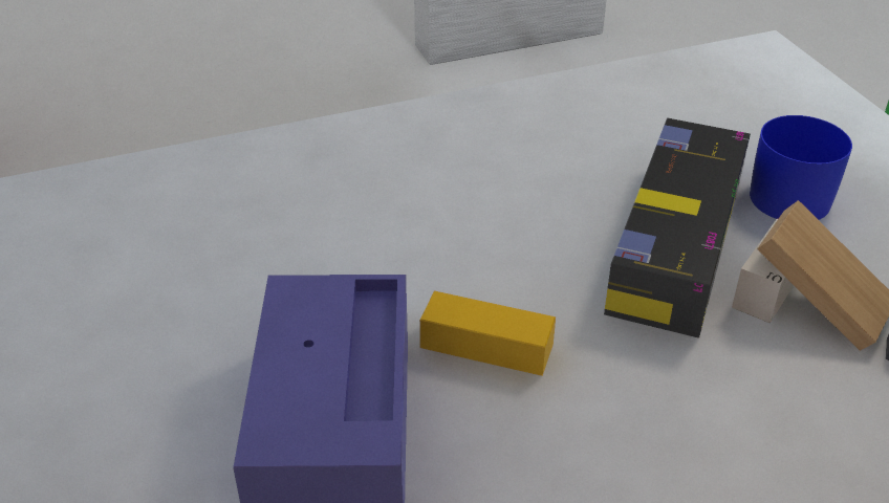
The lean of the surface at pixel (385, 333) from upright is 90°.
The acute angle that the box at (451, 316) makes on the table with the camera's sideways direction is 18°.
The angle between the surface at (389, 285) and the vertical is 2°.
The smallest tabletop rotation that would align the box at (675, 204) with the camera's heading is 20°.
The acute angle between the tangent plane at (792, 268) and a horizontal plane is 89°.
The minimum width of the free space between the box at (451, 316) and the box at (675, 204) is 2.1 in.
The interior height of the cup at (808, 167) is 2.2 in.
